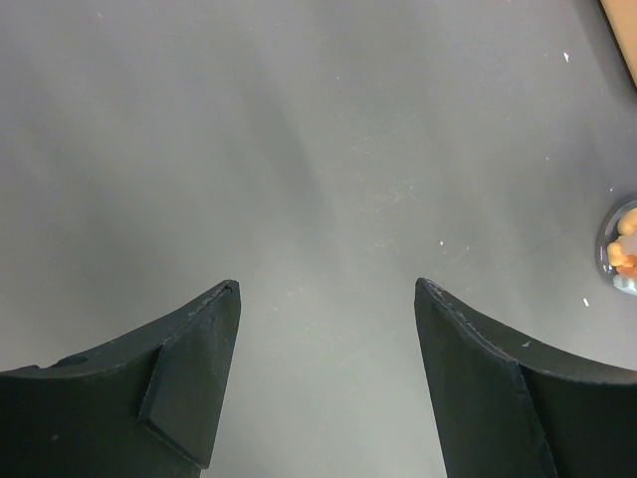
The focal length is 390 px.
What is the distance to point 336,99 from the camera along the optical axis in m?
0.232

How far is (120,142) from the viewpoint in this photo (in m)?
0.208

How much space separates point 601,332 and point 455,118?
0.221m

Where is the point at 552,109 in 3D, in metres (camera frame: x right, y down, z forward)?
(0.161, -0.091, 0.269)

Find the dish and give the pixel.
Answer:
(622, 249)

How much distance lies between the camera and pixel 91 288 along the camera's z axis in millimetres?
216

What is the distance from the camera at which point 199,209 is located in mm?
223

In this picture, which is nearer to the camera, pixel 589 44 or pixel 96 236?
pixel 96 236

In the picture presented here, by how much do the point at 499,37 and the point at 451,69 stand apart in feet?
0.132

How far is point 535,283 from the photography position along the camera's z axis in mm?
291

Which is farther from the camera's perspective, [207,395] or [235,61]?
[235,61]

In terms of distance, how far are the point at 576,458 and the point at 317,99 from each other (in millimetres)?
211

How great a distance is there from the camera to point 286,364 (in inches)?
9.93

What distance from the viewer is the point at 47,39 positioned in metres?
0.192

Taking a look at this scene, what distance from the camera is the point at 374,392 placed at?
10.72 inches

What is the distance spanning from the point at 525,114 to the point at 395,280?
145mm

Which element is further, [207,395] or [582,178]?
[582,178]

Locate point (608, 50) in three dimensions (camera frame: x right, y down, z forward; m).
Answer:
(0.202, -0.134, 0.272)
